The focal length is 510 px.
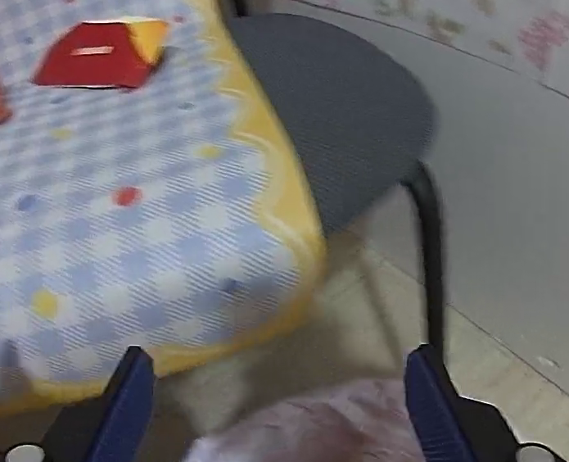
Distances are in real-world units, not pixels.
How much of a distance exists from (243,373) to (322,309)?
16.7cm

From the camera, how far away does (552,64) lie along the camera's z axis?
0.42 m

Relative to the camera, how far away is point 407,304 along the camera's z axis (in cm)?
79.2

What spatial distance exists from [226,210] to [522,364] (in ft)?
1.91

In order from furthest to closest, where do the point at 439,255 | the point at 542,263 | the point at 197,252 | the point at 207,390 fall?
the point at 207,390 → the point at 542,263 → the point at 439,255 → the point at 197,252

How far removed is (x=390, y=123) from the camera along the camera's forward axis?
1.006 ft

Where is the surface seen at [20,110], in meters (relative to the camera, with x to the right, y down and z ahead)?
(-0.242, -0.111, 0.409)

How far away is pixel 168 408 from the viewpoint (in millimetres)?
698

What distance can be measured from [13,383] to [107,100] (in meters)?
0.24

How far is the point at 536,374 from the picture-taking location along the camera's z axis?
2.114 feet

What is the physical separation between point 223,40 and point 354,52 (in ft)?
0.46

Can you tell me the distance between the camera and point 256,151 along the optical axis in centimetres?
29.0

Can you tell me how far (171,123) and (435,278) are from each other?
21.8 centimetres

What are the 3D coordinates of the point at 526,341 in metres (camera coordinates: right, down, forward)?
(0.339, 0.155, 0.640)

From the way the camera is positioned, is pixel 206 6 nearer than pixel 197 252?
No

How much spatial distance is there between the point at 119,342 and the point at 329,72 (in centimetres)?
23.5

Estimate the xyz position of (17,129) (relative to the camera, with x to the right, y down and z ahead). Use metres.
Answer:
(-0.222, -0.084, 0.373)

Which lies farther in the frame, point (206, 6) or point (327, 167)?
point (206, 6)

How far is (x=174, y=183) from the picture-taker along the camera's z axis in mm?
281

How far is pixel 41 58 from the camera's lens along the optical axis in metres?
0.49

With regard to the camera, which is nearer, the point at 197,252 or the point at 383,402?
the point at 197,252

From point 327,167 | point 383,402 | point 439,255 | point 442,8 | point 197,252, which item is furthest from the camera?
point 442,8

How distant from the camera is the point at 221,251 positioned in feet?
0.85
